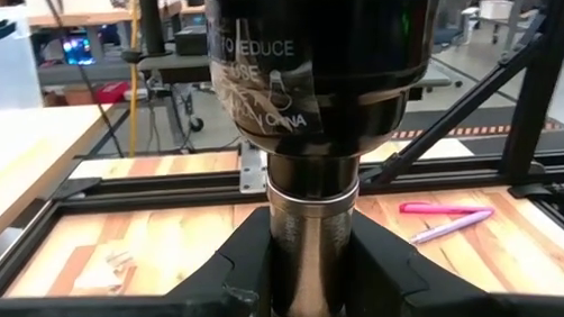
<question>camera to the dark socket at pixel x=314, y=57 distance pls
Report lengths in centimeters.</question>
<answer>about 6.0 centimeters</answer>
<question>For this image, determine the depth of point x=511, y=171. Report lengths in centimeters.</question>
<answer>about 53.5 centimeters</answer>
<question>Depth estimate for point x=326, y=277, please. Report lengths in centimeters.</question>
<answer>about 8.3 centimeters</answer>
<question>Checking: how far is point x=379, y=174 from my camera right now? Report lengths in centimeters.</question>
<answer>about 51.8 centimeters</answer>
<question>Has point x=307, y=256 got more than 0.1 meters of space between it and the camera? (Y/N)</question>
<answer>N</answer>
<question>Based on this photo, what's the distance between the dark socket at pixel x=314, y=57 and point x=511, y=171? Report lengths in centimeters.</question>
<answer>about 58.1 centimeters</answer>
